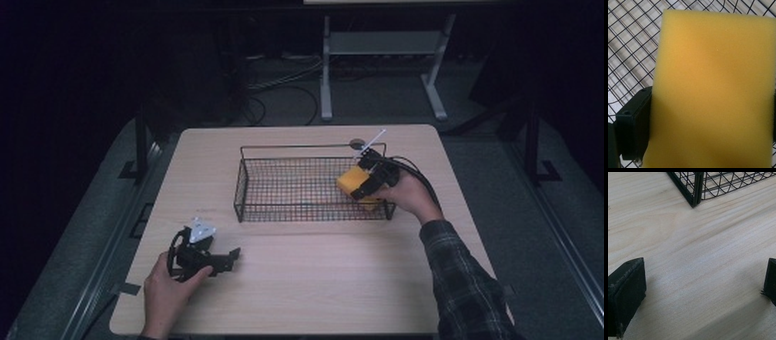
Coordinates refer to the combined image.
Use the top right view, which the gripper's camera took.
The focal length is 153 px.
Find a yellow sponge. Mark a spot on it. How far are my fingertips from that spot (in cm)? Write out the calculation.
Where the fingertips would meet: pixel (705, 92), depth ≈ 11.2 cm
Yellow sponge: pixel (714, 94), depth ≈ 8.2 cm
Forward = object depth - fingertip depth = 8.2 - 11.2 = -3.0 cm
Right of the fingertips ≈ 0.2 cm
Down from the fingertips ≈ -0.1 cm
Distance = √(forward² + right² + down²) = √((-3.0)² + 0.2² + (-0.1)²) = 3.0 cm
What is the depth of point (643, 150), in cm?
7.5
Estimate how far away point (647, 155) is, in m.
0.08
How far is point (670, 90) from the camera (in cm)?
8.3
